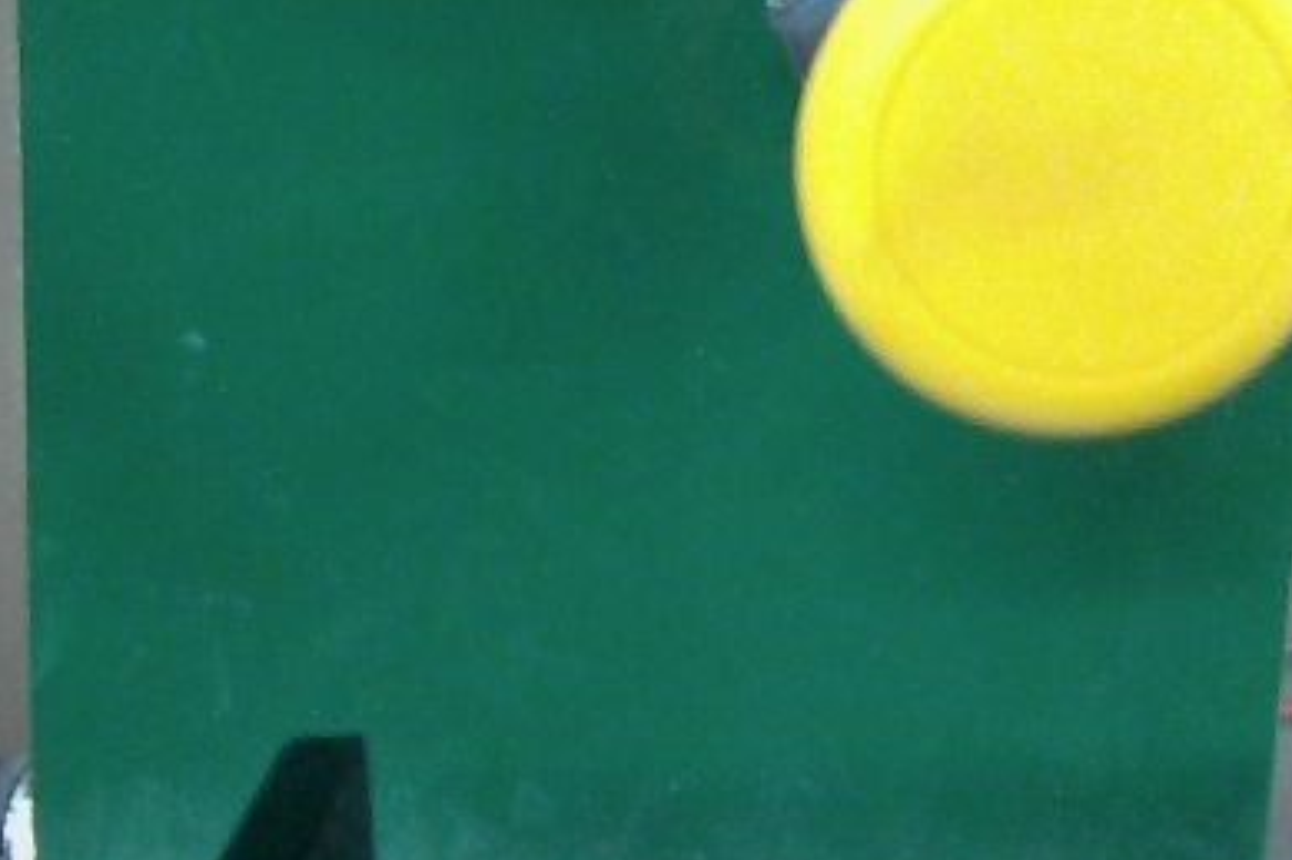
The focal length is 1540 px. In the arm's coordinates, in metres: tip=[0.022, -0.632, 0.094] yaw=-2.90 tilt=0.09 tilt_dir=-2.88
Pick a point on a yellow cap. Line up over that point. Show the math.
Yellow cap: at (1081, 131)
Spot straight below the gripper: (795, 669)
Offset right in the image ≈ 0.019 m
Offset up in the image ≈ 0.066 m
Image right, in the arm's axes = (cos(yaw), sin(yaw)) = (cos(-2.90), sin(-2.90)) = (-0.971, -0.239)
Image up, in the arm's axes = (-sin(yaw), cos(yaw)) = (0.239, -0.971)
Move = offset right × image right + offset up × image up = 0.019 × (-0.971, -0.239) + 0.066 × (0.239, -0.971) = (-0.003, -0.069) m
Target = tip + move = (0.022, -0.632) + (-0.003, -0.069) = (0.019, -0.701) m
Length of the move = √((-0.003)² + (-0.069)²) = 0.069 m
Lined up already (within 0.02 m)? 0.069 ≥ 0.02, so no
